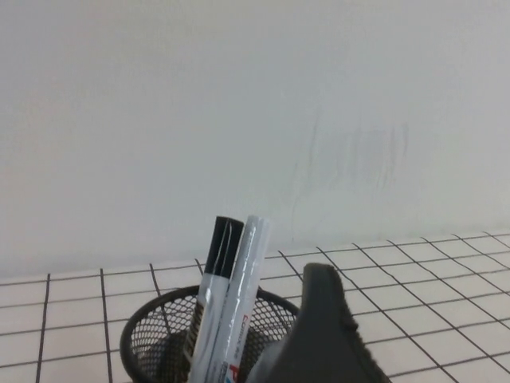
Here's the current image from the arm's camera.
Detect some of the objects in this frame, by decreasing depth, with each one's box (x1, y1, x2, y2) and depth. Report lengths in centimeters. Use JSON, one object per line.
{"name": "black mesh pen holder", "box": [120, 286, 298, 383], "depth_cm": 24.6}
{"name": "white marker", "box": [205, 215, 270, 383], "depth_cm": 24.5}
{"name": "white marker", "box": [178, 217, 244, 383], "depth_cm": 24.0}

